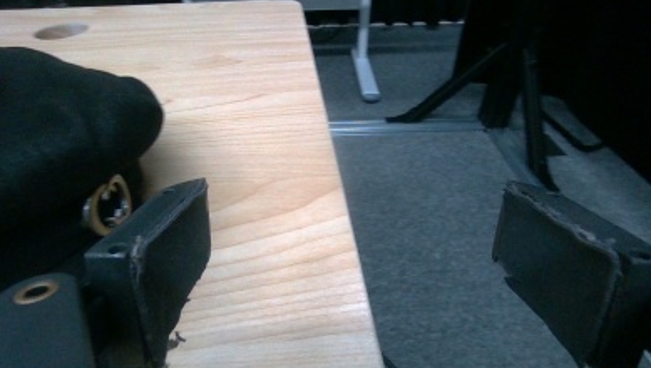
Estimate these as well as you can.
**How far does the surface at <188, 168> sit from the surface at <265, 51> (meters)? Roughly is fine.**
0.17 m

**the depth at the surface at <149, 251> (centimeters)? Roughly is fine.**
Roughly 6 cm.

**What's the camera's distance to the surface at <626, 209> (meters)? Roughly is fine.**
Approximately 1.01 m.

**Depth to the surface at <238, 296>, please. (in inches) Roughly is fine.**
6 in.

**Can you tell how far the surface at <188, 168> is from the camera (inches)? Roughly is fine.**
I'd say 8 in.

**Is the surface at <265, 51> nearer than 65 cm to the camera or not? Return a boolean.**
true

